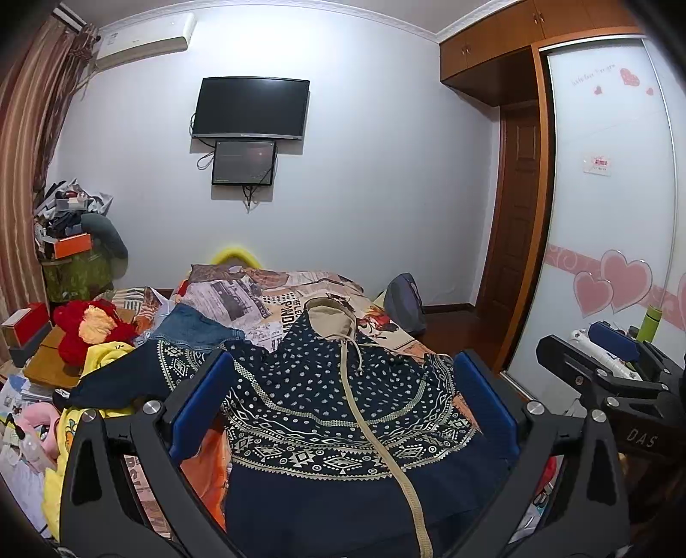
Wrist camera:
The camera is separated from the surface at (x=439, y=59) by 1.553 m.
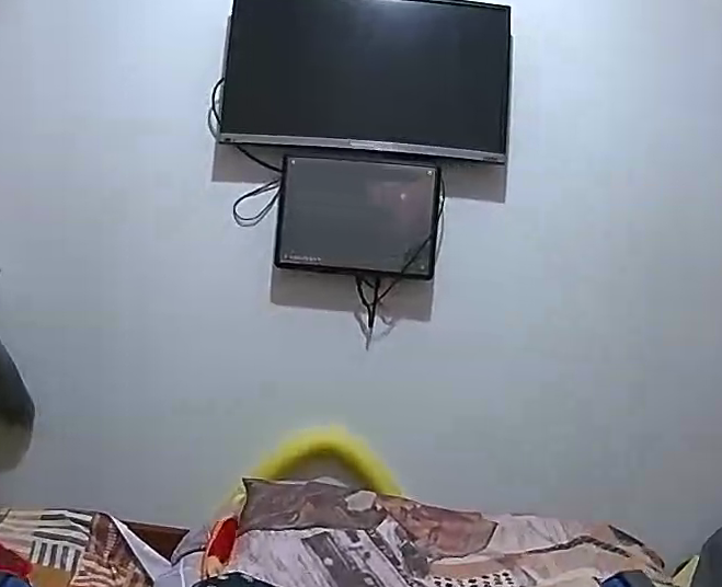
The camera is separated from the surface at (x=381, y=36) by 1.642 m.
